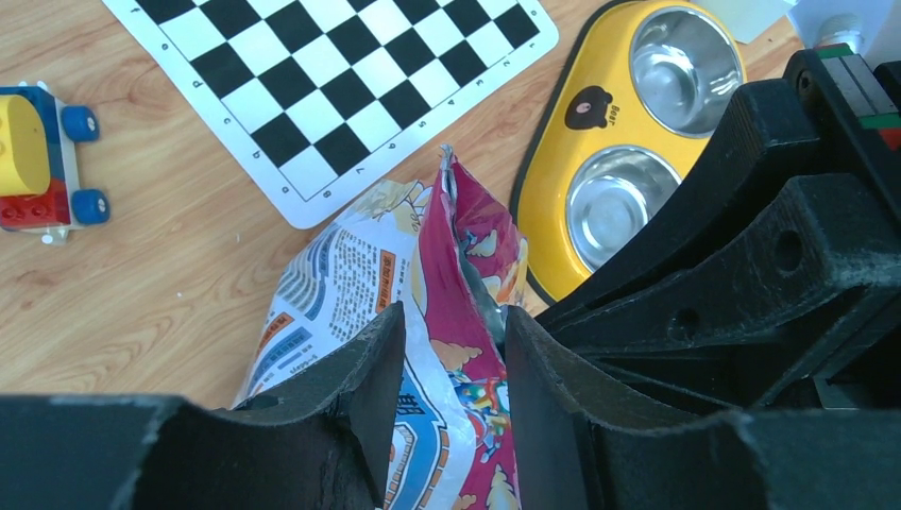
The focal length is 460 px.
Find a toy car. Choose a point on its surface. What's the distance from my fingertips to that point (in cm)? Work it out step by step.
Where the fingertips would meet: at (454, 313), depth ≈ 14.9 cm
Toy car: at (48, 207), depth ≈ 31.2 cm
Forward = object depth − fingertip depth = 31.2 − 14.9 = 16.3 cm
Right of the fingertips ≈ -28.1 cm
Down from the fingertips ≈ -5.3 cm
Distance = √(forward² + right² + down²) = √(16.3² + (-28.1)² + (-5.3)²) = 32.9 cm
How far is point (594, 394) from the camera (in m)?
0.080
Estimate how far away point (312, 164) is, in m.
0.404
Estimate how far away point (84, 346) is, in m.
0.352
